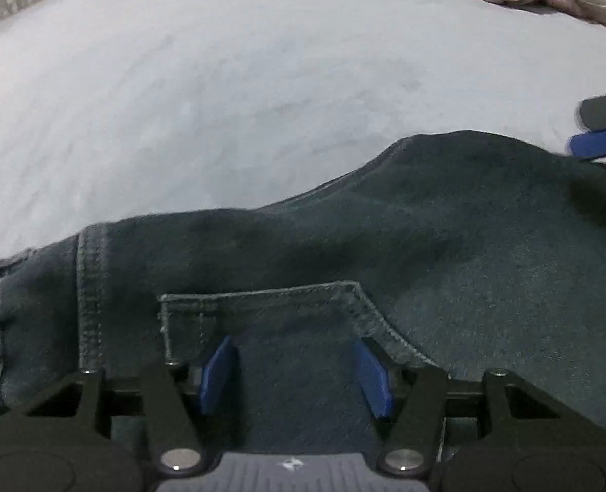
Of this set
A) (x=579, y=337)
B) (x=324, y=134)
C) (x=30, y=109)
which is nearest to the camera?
(x=579, y=337)

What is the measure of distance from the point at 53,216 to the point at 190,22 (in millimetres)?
351

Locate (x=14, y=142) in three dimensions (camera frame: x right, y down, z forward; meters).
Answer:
(-0.299, -0.111, 0.303)

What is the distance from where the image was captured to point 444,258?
0.15 metres

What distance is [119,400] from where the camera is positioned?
0.273ft

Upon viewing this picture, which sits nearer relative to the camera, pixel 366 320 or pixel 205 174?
pixel 366 320

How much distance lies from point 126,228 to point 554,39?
59.0 cm

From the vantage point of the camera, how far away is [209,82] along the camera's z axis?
321 mm

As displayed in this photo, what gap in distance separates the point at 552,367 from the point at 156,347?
0.15m

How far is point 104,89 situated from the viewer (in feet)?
1.11

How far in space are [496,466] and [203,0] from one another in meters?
0.65

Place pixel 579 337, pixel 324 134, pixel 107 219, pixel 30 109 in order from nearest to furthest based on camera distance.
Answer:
pixel 579 337, pixel 107 219, pixel 324 134, pixel 30 109

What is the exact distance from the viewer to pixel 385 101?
11.28 inches

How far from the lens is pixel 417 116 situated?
27.3 centimetres

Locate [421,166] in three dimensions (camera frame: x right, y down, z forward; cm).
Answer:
(5.8, -3.9, 17.7)

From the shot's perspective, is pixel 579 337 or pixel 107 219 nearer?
pixel 579 337

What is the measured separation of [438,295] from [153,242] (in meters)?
0.11

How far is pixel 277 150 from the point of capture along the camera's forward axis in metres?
0.25

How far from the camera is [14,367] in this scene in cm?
11.2

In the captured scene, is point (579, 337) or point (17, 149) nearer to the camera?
point (579, 337)

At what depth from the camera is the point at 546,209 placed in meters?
0.17

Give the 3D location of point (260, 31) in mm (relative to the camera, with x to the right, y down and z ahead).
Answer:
(-47, -250, 392)

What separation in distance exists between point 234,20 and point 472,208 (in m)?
0.41
